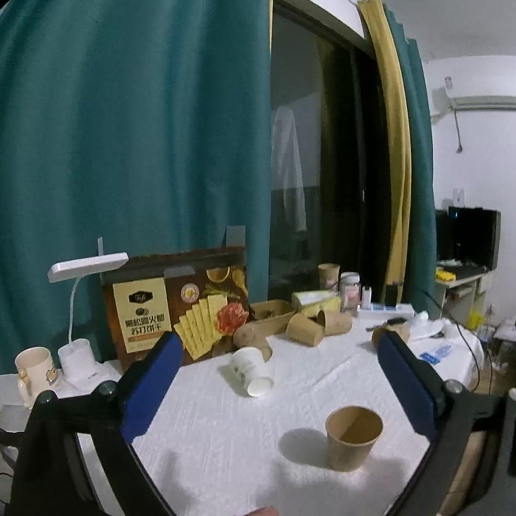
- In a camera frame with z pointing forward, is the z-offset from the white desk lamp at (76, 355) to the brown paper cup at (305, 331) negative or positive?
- Positive.
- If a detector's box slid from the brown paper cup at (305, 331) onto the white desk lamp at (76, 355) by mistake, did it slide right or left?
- Left.
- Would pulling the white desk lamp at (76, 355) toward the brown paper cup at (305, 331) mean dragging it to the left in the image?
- No.
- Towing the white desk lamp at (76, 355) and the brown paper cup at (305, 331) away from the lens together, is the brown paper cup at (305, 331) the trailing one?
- No.
